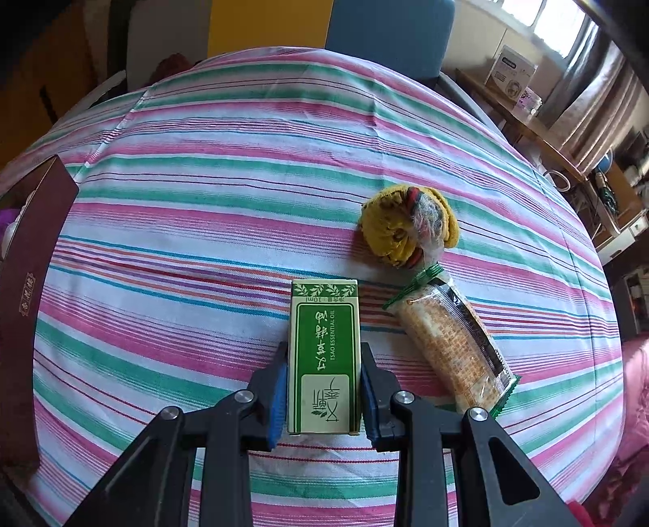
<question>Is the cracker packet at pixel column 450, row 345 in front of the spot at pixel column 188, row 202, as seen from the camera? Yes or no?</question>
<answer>yes</answer>
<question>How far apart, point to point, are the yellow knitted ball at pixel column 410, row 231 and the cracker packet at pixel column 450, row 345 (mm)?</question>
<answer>roughly 68 mm</answer>
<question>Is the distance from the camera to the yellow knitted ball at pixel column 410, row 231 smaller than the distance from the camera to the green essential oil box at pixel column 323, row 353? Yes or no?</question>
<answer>no</answer>
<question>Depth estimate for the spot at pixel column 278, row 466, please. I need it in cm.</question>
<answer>The spot at pixel column 278, row 466 sits about 10.3 cm away.</answer>
